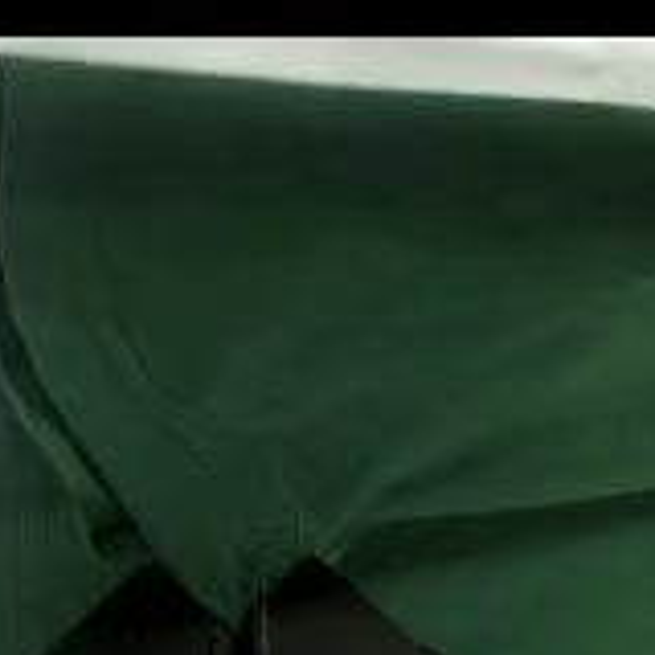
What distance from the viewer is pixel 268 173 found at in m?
0.230

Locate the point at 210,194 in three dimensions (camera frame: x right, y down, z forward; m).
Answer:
(-0.027, -0.030, 0.225)

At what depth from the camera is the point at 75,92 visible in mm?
209

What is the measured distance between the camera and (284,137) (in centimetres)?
23.0

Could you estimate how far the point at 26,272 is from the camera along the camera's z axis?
0.205 meters

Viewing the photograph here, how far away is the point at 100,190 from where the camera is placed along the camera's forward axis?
0.702 feet

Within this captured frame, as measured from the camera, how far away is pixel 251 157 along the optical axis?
0.228 meters

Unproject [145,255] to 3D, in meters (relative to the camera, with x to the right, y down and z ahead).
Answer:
(-0.041, -0.016, 0.220)

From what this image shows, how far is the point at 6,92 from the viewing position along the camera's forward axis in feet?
0.667

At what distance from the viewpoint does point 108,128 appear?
0.698ft

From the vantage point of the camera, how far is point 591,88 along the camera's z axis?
0.282m

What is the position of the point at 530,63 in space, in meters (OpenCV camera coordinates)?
(0.053, -0.069, 0.268)
